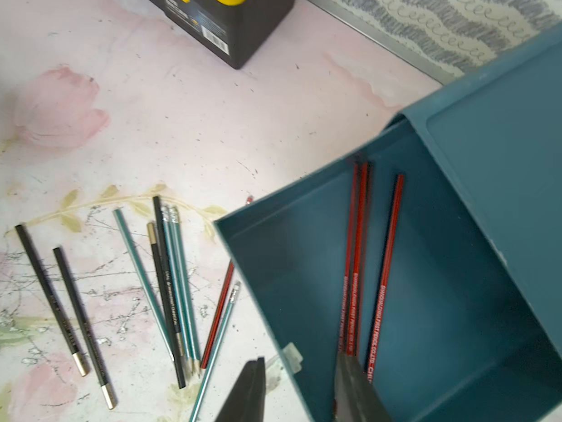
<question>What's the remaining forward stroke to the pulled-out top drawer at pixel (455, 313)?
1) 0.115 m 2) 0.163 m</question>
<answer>1) 0.115 m</answer>
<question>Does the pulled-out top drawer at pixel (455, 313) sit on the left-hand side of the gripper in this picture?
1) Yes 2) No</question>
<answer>2) No</answer>
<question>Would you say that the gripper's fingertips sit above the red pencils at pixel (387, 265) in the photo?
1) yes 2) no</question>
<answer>2) no</answer>
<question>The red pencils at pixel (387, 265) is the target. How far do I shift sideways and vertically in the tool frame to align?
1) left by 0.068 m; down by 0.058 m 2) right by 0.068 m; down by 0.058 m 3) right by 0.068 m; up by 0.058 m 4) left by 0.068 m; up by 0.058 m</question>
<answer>2) right by 0.068 m; down by 0.058 m</answer>
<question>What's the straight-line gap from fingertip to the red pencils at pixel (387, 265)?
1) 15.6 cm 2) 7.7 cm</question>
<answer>1) 15.6 cm</answer>
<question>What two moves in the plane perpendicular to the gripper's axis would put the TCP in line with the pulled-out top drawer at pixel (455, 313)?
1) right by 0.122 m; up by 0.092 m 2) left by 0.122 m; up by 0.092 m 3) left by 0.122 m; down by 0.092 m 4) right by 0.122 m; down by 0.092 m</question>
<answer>4) right by 0.122 m; down by 0.092 m</answer>
